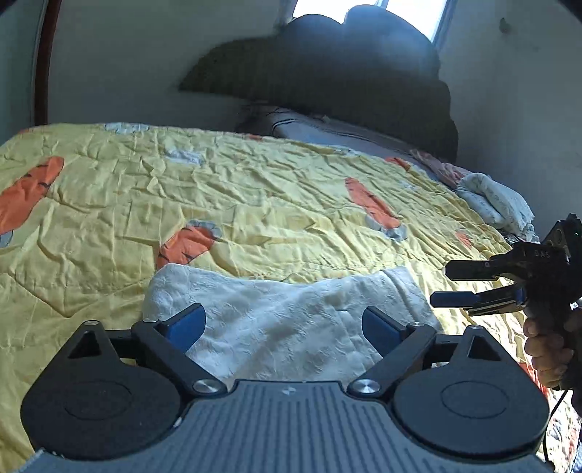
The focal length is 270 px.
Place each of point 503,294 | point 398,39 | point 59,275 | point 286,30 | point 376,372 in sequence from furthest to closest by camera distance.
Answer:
point 398,39, point 286,30, point 503,294, point 59,275, point 376,372

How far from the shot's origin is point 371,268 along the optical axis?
33.6 cm

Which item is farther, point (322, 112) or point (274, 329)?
point (322, 112)

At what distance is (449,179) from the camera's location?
108.7 cm

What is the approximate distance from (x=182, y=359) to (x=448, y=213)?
73.3cm

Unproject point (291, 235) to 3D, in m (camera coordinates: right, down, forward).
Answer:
(0.005, -0.012, 0.342)

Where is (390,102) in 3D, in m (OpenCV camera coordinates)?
(0.622, -0.864, 1.407)

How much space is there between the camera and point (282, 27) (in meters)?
0.996

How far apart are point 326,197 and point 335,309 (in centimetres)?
27.0

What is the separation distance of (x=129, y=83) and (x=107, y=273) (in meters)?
1.209

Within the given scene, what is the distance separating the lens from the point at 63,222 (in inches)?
8.88

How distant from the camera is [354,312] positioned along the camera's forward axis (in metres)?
0.230

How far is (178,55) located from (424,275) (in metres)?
1.283

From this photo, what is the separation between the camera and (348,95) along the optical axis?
1309 millimetres

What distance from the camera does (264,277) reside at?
0.266m

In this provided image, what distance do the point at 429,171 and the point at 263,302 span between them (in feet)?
4.285

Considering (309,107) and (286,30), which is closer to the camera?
(286,30)

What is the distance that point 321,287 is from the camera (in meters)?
0.240

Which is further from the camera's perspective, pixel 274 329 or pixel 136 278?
pixel 136 278

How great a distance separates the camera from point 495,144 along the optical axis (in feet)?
5.188

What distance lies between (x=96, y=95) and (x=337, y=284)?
136.9 cm

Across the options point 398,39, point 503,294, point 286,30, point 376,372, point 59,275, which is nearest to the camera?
point 376,372

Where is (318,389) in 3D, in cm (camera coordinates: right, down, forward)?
(0.8, 3.7, 6.2)
